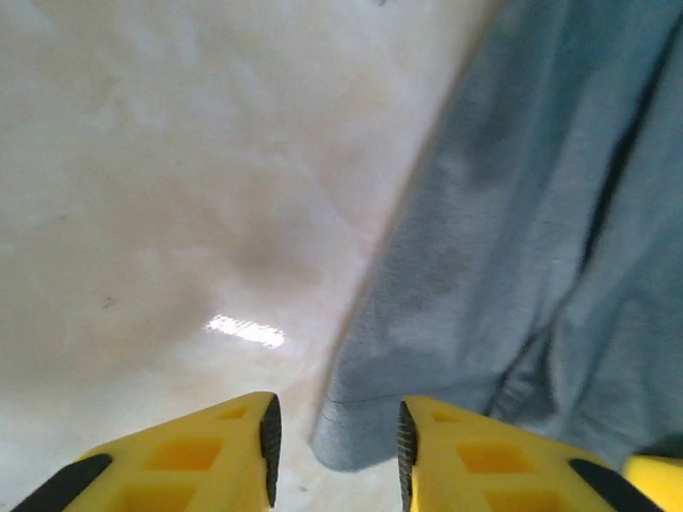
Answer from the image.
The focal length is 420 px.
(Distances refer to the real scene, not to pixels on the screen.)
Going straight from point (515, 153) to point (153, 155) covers 0.111 metres.
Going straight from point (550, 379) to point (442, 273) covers 0.092 metres.
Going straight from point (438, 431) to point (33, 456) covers 0.092 metres.
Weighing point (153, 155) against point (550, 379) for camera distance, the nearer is point (153, 155).
